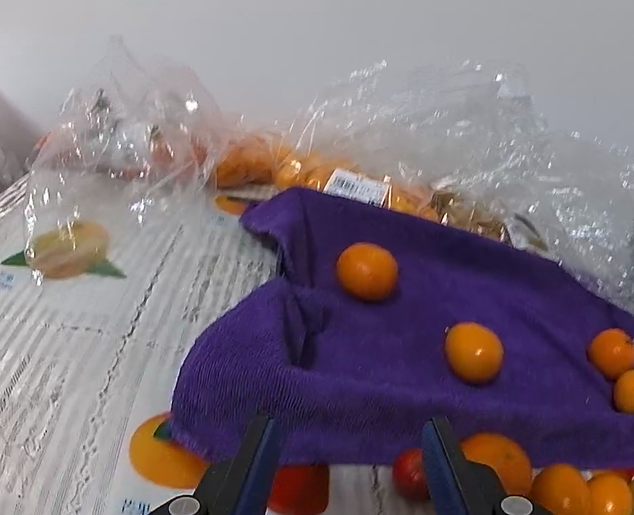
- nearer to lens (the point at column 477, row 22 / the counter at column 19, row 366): The counter at column 19, row 366.
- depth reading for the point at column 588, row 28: 41.1 centimeters.
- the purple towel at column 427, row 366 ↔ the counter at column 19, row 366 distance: 21.9 centimeters.
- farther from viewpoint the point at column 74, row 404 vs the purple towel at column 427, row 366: The purple towel at column 427, row 366.
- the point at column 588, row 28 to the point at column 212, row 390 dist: 59.8 centimeters.
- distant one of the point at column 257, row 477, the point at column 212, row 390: The point at column 212, row 390.
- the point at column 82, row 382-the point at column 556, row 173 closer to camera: The point at column 82, row 382.
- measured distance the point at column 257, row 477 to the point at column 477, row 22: 51.7 centimeters.
